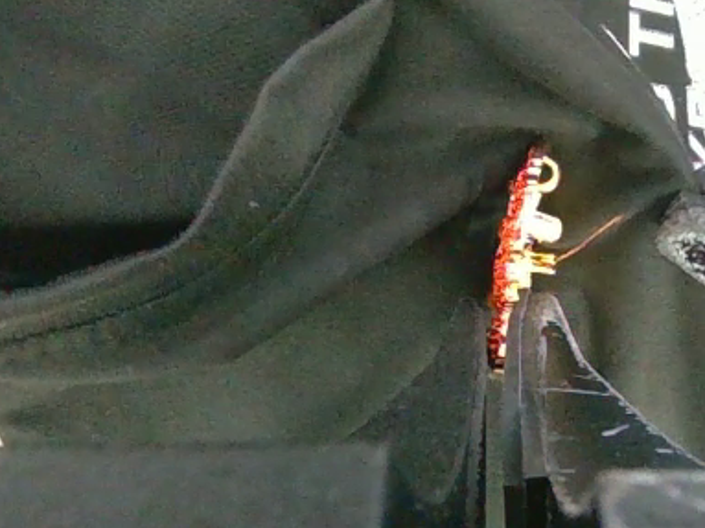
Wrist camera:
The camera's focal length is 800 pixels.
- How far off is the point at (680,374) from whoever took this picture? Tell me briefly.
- Somewhere near 17.9 centimetres.
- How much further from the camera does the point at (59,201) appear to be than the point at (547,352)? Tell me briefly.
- My estimate is 2.5 centimetres.
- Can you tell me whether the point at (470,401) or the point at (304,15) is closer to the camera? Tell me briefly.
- The nearer one is the point at (470,401).
